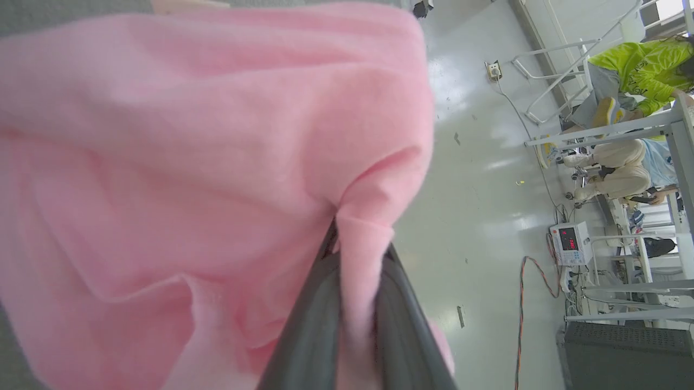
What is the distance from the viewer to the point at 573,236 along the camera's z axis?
2016mm

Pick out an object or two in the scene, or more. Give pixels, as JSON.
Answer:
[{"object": "garment", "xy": [190, 163]}, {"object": "shiny pale floor", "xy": [477, 189]}]
